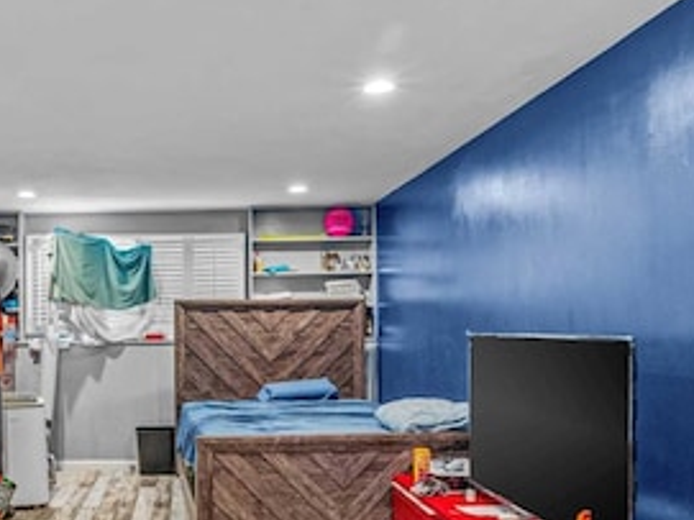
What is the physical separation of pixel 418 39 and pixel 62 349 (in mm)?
4927

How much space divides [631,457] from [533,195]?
5.57ft

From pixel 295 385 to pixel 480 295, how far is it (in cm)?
196

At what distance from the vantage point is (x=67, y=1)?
2.41 meters

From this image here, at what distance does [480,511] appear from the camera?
345 cm

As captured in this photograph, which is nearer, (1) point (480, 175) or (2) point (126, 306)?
(1) point (480, 175)

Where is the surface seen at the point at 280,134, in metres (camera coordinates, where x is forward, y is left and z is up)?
(4.41, 0.42, 0.74)

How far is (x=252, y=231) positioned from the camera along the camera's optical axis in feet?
23.2

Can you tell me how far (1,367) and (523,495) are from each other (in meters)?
3.95

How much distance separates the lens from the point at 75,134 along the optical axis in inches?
160

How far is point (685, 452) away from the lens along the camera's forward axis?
2.78 metres

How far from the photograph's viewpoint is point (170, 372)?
6.88 meters

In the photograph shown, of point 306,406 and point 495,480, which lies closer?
point 495,480

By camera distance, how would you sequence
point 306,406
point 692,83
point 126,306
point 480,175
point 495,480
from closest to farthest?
point 692,83 → point 495,480 → point 480,175 → point 306,406 → point 126,306

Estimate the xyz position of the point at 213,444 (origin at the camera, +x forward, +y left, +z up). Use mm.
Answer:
(4127, 772, -1060)

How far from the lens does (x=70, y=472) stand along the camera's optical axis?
6.35 metres

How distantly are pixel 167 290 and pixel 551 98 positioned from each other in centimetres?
428

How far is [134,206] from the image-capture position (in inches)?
262

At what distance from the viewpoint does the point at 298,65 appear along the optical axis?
3.25 m

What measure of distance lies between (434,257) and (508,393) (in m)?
2.21

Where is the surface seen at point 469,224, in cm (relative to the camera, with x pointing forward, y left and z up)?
(479, -69, 21)

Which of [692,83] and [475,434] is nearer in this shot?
[692,83]

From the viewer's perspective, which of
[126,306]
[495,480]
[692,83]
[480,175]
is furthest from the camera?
[126,306]
